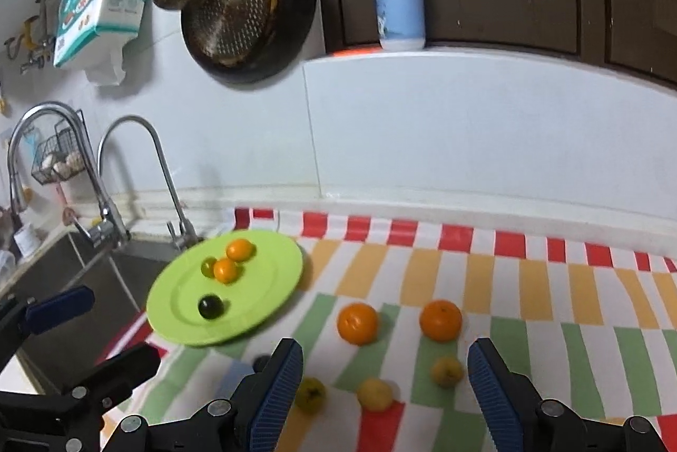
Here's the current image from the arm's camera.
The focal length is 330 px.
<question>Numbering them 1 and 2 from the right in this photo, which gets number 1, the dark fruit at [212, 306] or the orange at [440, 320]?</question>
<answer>the orange</answer>
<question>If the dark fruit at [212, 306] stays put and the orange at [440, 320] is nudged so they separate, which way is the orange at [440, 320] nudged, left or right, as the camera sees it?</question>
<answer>right</answer>
